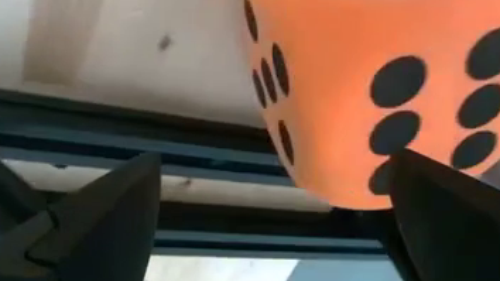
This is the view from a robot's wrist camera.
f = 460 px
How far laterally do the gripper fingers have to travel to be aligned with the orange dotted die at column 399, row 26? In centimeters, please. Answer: 3.4 centimeters right.
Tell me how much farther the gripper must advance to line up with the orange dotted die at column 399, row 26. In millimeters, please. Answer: 21 millimeters.
